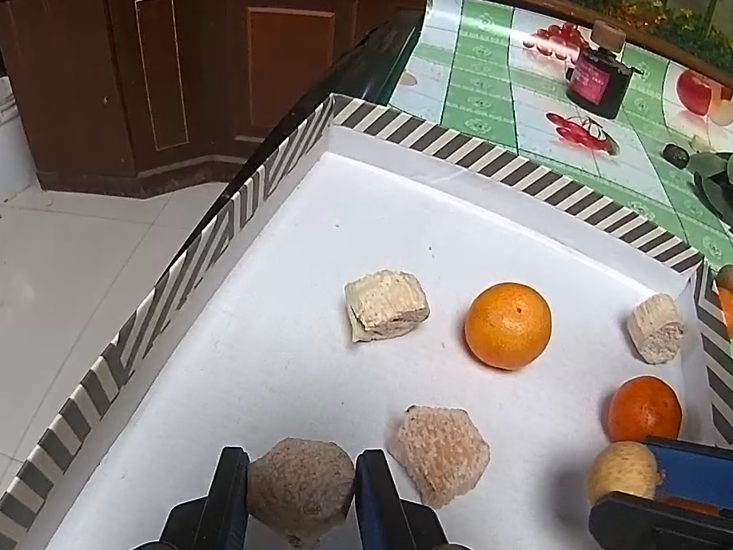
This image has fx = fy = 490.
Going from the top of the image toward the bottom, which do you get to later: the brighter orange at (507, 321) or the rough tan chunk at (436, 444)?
the rough tan chunk
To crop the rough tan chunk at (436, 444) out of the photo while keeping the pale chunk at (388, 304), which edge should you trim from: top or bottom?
bottom
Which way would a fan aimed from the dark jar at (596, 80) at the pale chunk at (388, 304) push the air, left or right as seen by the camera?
left
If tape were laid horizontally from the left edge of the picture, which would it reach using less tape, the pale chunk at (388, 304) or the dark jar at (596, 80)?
the pale chunk
